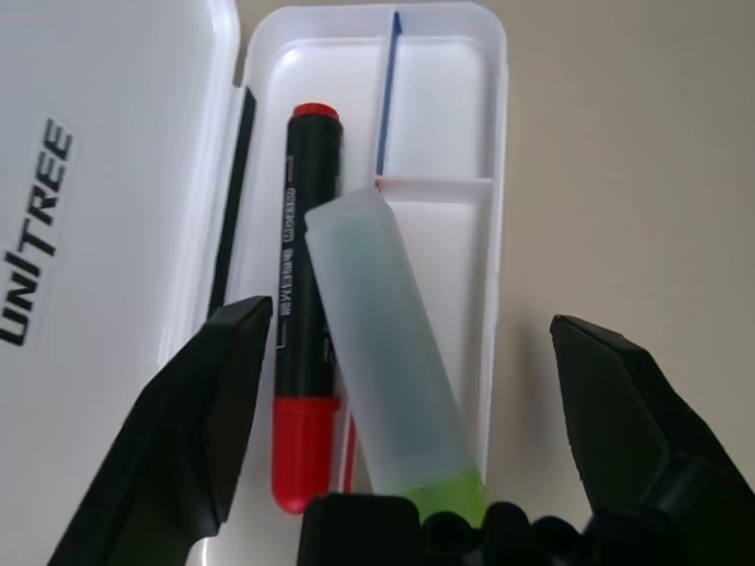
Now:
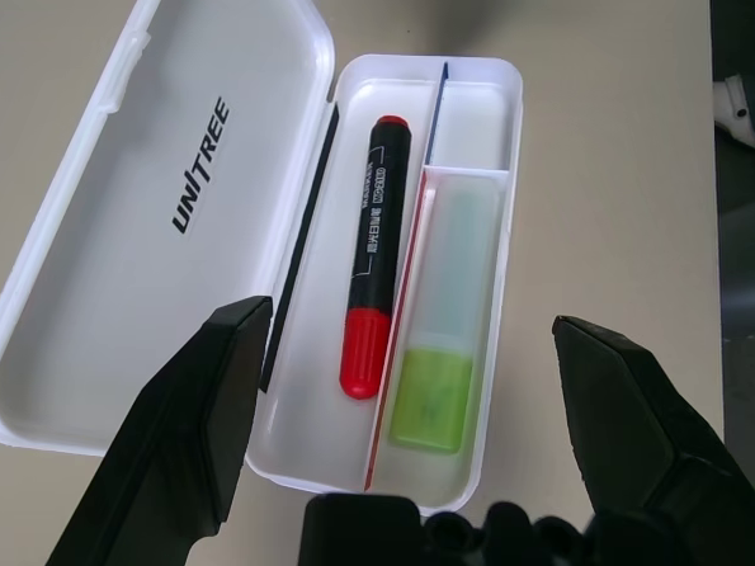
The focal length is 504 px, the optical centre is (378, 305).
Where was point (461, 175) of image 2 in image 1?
[428, 182]
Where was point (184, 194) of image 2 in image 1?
[12, 289]
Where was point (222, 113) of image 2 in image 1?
[60, 144]
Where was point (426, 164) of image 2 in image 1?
[380, 167]
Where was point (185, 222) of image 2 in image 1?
[23, 329]
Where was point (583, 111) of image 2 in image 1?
[593, 70]
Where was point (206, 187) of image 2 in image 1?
[50, 265]
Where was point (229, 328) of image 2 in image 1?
on the gripper
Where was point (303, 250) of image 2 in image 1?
[224, 304]
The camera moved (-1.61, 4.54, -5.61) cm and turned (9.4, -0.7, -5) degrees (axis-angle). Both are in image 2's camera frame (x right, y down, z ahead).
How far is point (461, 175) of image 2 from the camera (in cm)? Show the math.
Same point in image 1: (428, 182)
Lens distortion: small
With the camera's turn undone = (428, 182) rotated by (-9.4, 0.7, 5) degrees = (440, 272)
Disparity in y = 272 − 175 = 97 px
Pixels from centre = 272 − 305 = -33 px
Depth = (focal length × move down − pixels from centre × move ahead) / disparity = (504 × 4.54 − (-33) × (-5.61)) / 97 = (2288.16 − 185.13) / 97 = 2103.03 / 97 = 21.7 cm
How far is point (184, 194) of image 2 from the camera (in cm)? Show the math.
Same point in image 1: (12, 289)
Lens distortion: small
With the camera's turn undone = (12, 289) rotated by (-9.4, 0.7, 5) degrees = (19, 340)
Disparity in x = 19 − 184 = -165 px
Pixels from centre = 19 − 378 = -359 px
Depth = (focal length × move right − pixels from centre × move ahead) / disparity = (504 × (-1.61) − (-359) × (-5.61)) / (-165) = (-811.44 − 2013.99) / (-165) = -2825.43 / (-165) = 17.1 cm
